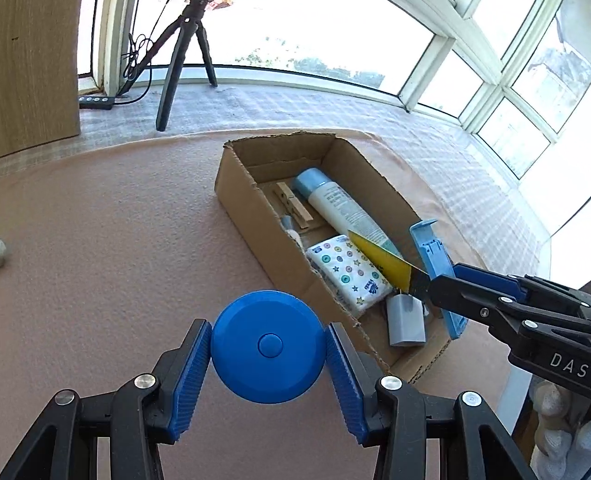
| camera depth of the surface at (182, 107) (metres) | 0.385 |
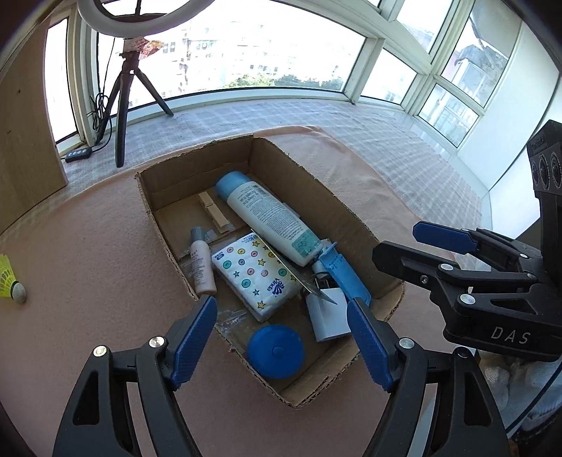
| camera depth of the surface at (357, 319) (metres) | 0.097 |
